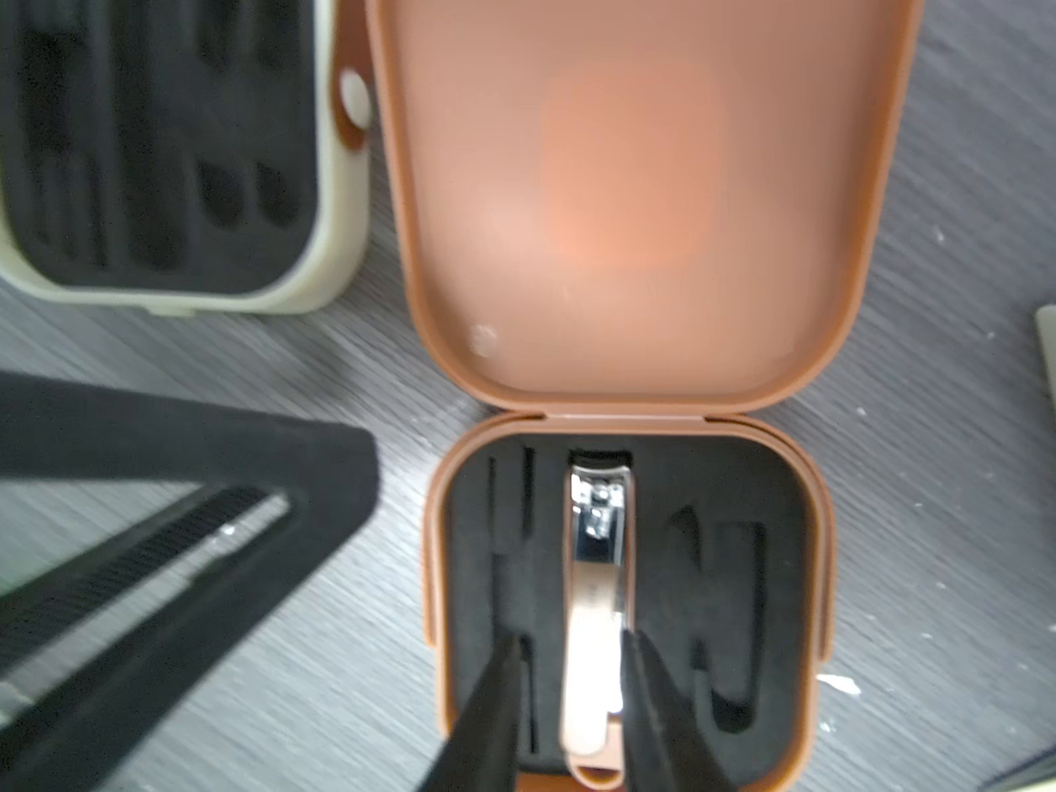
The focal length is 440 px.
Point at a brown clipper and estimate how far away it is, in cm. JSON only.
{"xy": [596, 583], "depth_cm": 11.4}
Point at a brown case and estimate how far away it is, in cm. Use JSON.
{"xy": [816, 548], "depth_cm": 11.1}
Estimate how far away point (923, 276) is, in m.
0.12
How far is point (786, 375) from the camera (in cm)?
10.3
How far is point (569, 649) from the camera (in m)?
0.12
